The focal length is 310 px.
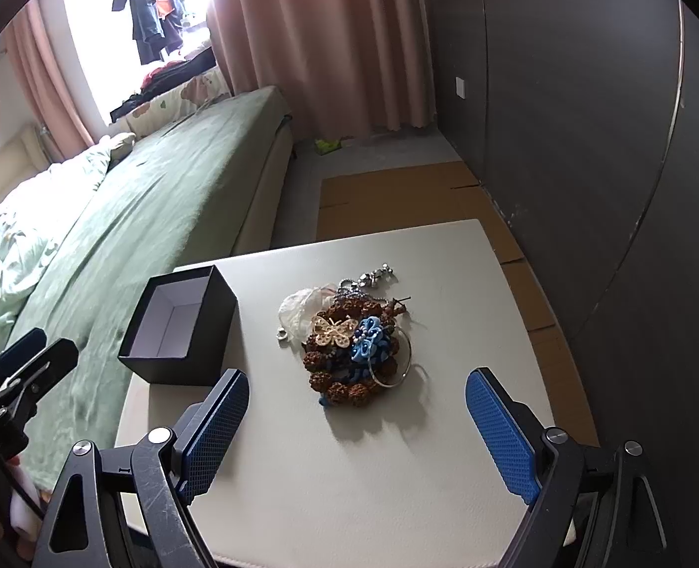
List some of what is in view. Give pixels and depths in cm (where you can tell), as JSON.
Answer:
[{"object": "chain", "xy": [374, 279]}, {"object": "box", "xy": [180, 326], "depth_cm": 35.2}, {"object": "butterfly", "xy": [334, 331], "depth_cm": 27.5}, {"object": "thin hoop", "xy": [398, 371]}, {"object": "blue flower", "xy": [367, 345], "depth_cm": 25.8}]

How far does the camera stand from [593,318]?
0.538 m

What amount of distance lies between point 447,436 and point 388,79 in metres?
1.603

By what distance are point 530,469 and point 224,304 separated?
0.345 metres

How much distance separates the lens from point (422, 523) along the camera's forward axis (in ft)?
0.603

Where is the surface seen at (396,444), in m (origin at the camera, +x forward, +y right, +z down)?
(0.236, 0.040, 0.138)

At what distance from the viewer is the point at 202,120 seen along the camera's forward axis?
117.4 cm

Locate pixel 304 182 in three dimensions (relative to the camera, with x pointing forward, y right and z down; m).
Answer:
(1.421, -0.219, -0.491)

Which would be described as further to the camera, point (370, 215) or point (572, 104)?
point (370, 215)

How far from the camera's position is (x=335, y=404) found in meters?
0.271

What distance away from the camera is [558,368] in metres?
0.627

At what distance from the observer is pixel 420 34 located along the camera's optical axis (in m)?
1.143

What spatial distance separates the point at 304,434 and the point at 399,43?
1655mm

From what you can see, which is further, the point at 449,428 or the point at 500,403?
the point at 449,428

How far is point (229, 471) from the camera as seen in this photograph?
0.773ft

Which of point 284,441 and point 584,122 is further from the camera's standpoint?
point 584,122

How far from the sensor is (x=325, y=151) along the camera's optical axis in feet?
5.271

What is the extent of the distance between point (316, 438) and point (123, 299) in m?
0.429
